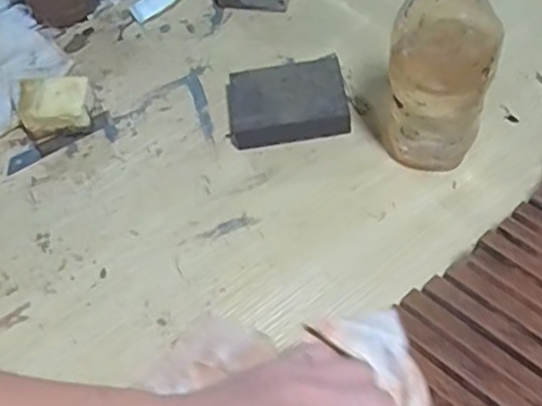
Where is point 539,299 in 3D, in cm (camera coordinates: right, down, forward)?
(16.4, 5.9, 40.0)

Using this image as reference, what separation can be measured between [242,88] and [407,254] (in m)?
0.20

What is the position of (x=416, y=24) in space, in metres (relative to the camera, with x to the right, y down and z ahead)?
(0.093, -0.114, 0.416)

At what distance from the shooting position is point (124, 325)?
49.5 cm

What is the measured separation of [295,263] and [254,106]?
14.3 cm

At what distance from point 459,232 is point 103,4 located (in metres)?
0.43

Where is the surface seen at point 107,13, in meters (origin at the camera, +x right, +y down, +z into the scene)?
(-0.166, -0.192, 0.669)

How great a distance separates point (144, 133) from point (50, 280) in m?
0.15

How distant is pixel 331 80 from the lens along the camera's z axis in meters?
0.56

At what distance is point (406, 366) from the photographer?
0.37 metres

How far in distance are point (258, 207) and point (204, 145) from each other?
7.8 centimetres

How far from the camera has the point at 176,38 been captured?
640mm

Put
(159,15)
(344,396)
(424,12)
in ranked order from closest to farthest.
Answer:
(344,396)
(424,12)
(159,15)

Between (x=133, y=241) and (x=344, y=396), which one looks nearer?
(x=344, y=396)

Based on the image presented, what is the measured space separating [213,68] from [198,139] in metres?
0.08

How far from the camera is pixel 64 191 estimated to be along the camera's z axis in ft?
1.83

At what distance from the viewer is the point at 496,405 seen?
37.2 centimetres

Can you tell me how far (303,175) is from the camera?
532 millimetres

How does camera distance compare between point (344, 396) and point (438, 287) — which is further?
point (438, 287)

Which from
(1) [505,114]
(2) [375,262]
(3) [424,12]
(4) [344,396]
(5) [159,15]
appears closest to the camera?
(4) [344,396]

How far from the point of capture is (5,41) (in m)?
0.66

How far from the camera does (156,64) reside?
0.62 meters

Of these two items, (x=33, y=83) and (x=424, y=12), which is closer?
(x=424, y=12)
